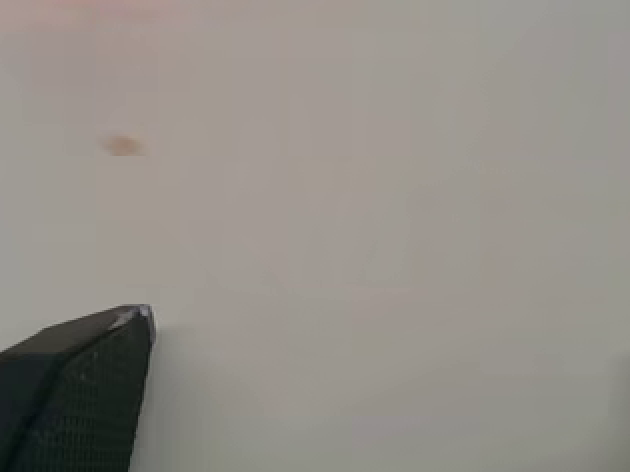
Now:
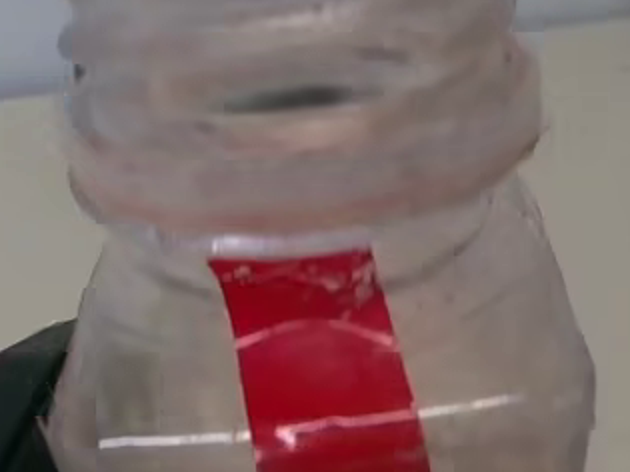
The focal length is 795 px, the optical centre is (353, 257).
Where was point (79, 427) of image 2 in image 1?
moved
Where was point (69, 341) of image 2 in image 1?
on the gripper
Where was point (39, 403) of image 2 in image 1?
on the gripper
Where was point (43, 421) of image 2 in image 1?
on the gripper
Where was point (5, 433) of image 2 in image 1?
on the gripper
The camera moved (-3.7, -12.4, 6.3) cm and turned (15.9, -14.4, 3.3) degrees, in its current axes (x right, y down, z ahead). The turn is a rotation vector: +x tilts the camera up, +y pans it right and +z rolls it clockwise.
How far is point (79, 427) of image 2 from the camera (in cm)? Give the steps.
In image 1: it moved, so can't triangulate
Estimated depth: about 7.2 cm
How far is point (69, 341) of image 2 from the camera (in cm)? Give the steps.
In image 1: it moves with the camera, so can't triangulate
Estimated depth: about 8.0 cm
